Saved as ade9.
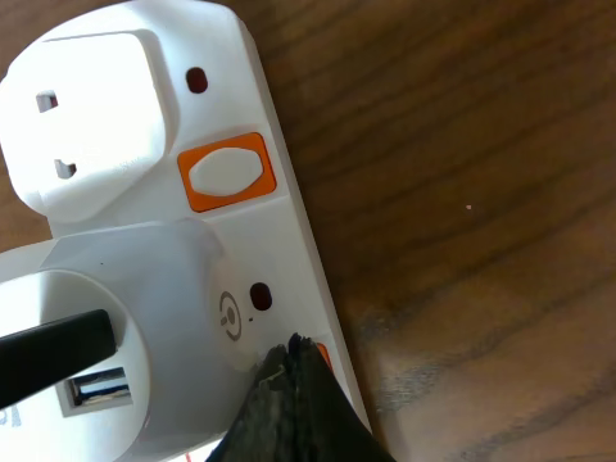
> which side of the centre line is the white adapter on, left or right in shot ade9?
Left
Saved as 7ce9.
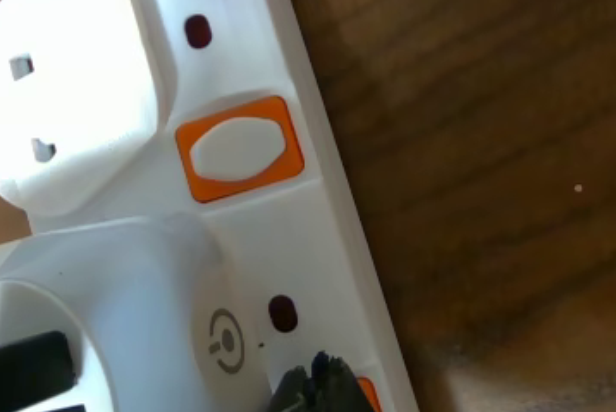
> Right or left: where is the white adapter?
Left
